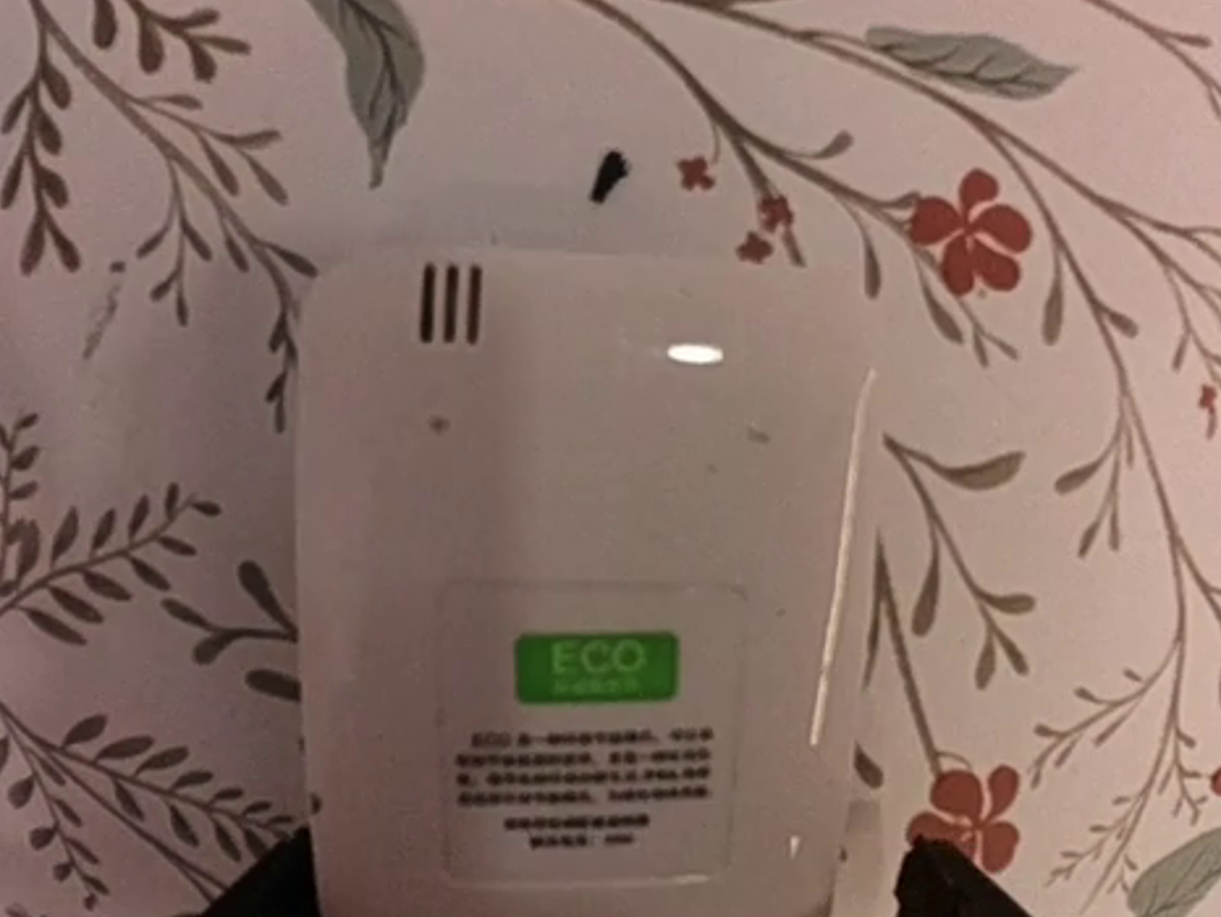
distance from camera to the green ECO label? Use m.
Answer: 0.079 m from the camera.
The green ECO label, length end to end? Use m.
Answer: That's around 0.015 m.
